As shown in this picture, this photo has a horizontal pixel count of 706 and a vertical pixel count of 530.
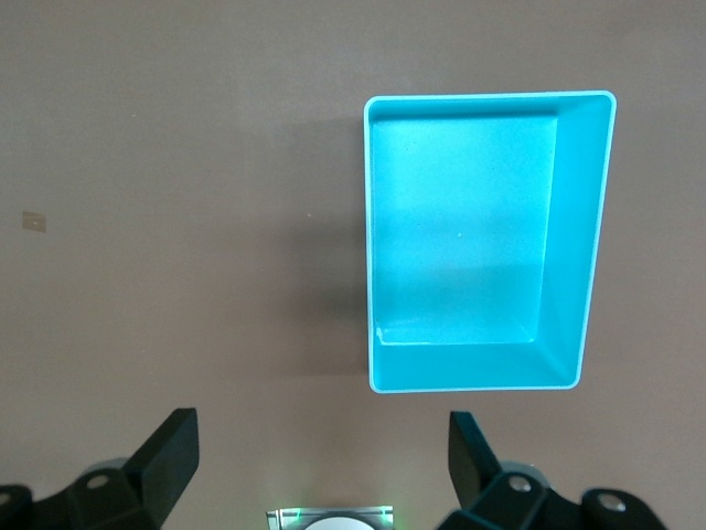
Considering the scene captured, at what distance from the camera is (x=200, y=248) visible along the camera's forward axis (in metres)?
0.548

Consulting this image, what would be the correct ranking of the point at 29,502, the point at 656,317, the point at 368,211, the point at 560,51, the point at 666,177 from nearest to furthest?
the point at 29,502
the point at 368,211
the point at 560,51
the point at 666,177
the point at 656,317

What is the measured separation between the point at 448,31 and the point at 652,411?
0.585 metres

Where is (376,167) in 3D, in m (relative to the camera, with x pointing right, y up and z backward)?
(0.025, 0.121, -0.519)

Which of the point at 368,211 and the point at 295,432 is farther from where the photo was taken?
the point at 295,432

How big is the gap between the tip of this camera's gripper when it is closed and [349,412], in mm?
469

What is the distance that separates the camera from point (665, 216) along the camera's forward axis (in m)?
0.531

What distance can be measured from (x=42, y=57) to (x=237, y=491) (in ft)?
2.077

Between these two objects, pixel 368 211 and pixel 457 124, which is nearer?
pixel 368 211

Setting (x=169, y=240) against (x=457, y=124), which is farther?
(x=169, y=240)

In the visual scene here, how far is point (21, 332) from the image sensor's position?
1.907 feet

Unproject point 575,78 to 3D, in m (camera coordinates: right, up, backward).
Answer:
(0.254, 0.217, -0.490)

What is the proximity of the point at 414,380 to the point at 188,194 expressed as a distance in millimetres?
358

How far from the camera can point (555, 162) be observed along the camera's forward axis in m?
0.513

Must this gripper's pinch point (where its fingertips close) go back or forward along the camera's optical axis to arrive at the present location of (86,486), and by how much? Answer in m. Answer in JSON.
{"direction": "back", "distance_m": 0.061}

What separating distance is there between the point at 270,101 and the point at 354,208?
16.0 centimetres

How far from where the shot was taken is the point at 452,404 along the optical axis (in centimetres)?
60.4

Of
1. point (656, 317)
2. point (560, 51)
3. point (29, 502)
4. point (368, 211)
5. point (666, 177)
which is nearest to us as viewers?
point (29, 502)

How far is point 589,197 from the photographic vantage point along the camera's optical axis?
446 mm

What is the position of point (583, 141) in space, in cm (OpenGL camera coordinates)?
(24.4, 13.4, -45.5)

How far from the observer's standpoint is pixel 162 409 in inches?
24.05

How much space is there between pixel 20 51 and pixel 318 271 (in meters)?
0.426

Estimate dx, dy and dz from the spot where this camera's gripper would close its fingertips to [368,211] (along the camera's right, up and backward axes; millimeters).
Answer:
(24, 116, -270)

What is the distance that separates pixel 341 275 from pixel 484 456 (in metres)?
0.443

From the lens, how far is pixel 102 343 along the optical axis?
1.917 ft

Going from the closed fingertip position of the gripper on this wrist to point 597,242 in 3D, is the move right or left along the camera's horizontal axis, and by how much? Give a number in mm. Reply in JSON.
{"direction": "right", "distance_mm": 262}

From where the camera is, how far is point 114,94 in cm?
49.9
